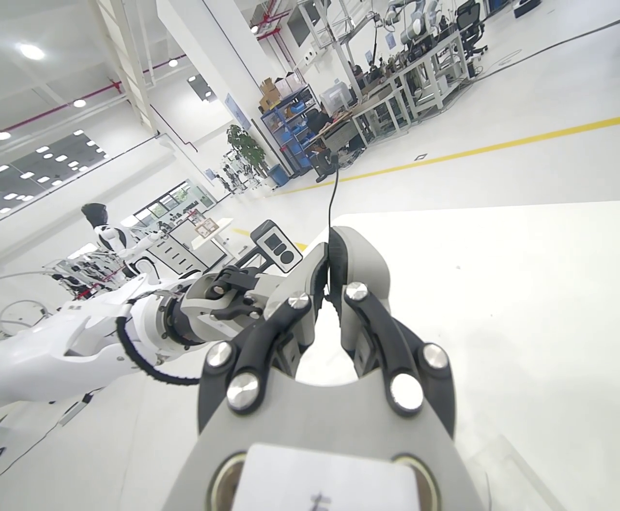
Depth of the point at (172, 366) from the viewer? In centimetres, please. 202.2 centimetres.
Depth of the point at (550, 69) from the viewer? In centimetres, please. 237.3 centimetres.
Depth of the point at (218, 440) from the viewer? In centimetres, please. 5.0 centimetres.
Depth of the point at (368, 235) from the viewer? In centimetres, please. 63.6 centimetres.
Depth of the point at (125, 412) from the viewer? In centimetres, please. 185.7 centimetres.
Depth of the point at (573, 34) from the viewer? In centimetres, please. 265.0 centimetres.
